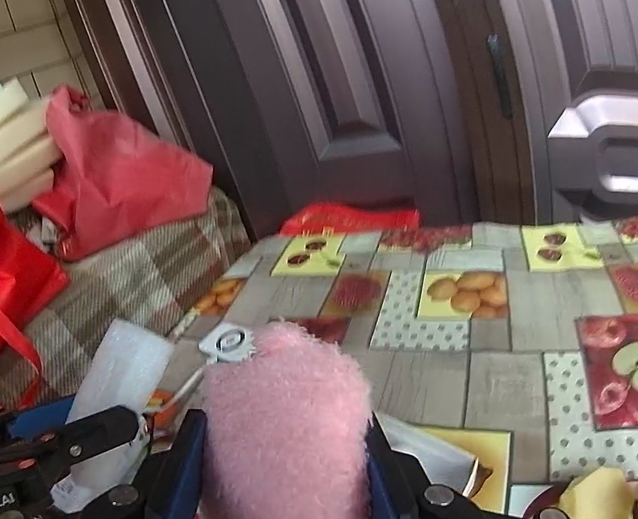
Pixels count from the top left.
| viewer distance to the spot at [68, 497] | 290 mm |
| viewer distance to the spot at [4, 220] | 465 mm |
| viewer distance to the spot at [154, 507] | 62 mm |
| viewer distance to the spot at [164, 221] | 679 mm |
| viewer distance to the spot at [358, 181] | 949 mm |
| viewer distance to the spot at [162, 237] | 674 mm |
